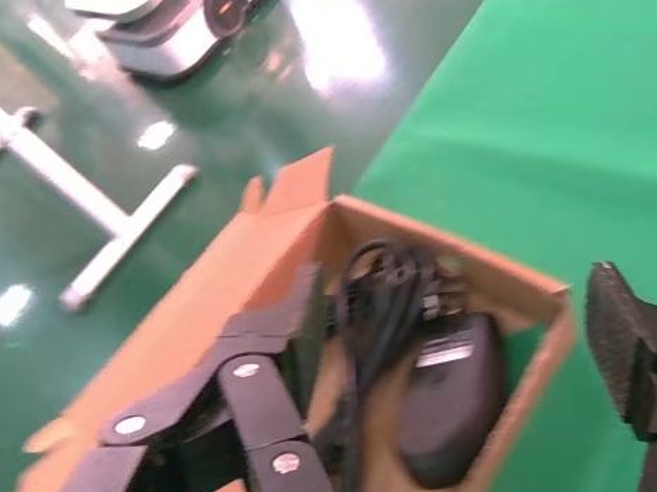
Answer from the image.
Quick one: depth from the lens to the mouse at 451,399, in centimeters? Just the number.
32.4

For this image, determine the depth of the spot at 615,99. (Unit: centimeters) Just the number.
43.3

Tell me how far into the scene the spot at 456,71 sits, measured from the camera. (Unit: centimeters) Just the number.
52.6

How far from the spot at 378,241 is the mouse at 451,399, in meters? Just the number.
0.127

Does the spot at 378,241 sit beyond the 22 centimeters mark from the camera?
yep

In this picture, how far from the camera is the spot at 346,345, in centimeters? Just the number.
38.3

